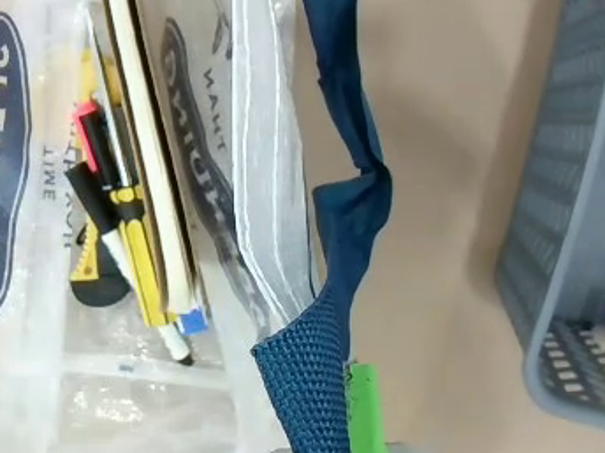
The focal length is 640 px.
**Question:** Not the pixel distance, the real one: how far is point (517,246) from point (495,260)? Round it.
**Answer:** 5 centimeters.

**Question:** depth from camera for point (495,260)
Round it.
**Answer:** 35 centimeters.

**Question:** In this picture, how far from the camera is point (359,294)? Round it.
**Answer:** 36 centimeters.

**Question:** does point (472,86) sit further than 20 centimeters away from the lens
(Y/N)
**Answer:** Y.

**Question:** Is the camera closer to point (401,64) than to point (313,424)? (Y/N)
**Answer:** N.

